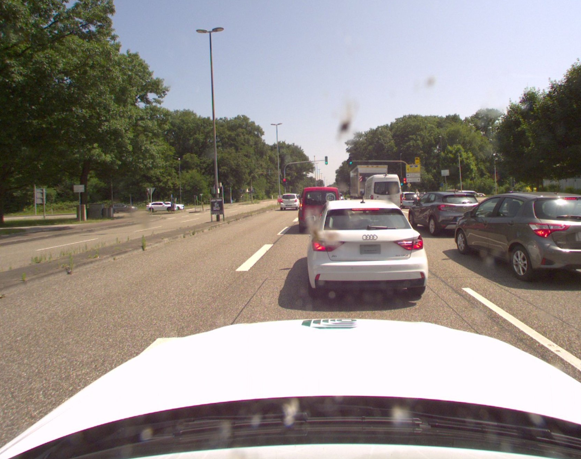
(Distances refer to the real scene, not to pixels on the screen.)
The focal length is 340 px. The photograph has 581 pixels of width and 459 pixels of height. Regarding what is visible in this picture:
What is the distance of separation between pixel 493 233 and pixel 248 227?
11496 millimetres

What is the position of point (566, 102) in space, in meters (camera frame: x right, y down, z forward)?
(14.64, -6.56, 15.82)

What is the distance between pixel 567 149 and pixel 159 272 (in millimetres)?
20197

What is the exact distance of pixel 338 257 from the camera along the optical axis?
4584mm

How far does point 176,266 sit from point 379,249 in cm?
483

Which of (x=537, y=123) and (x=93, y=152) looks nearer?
(x=537, y=123)

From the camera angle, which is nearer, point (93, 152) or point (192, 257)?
point (192, 257)

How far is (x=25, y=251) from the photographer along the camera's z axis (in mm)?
12885

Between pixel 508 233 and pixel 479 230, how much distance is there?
3.86 feet

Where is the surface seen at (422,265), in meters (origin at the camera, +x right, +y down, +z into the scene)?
(1.81, 0.49, 4.51)

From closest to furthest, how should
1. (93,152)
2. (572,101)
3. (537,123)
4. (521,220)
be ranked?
(521,220) < (572,101) < (537,123) < (93,152)

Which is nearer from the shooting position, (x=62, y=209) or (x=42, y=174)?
(x=42, y=174)

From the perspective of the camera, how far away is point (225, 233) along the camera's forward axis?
1366 centimetres

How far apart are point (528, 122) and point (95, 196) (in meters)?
85.4

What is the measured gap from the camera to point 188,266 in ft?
24.9

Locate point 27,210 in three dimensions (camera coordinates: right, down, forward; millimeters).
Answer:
(-51579, -4240, 72796)

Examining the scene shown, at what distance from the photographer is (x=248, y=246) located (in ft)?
33.0

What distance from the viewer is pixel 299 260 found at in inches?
310

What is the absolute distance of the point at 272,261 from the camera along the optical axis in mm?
7828

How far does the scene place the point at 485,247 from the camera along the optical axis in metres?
6.92

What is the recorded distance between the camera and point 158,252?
962cm

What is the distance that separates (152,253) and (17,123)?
14278mm

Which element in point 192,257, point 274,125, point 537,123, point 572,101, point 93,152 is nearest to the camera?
point 192,257
